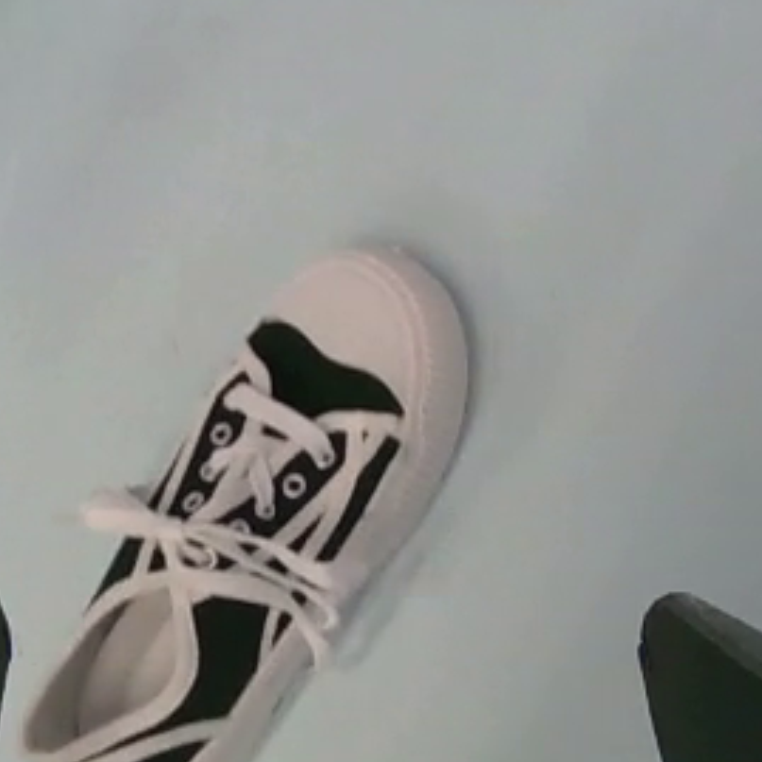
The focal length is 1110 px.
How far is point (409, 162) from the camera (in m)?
0.474
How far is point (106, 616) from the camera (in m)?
0.420
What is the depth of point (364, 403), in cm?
42.5
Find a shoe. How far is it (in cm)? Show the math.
Pixel: (313, 460)
Endpoints: (166, 471), (351, 602)
Apparent size = √((351 - 166)² + (602 - 471)²) = 227 px
Real size ≈ 8.8 cm
Distance = focal length · real size / apparent size = 1110 · 8.8 / 227 = 43.0 cm
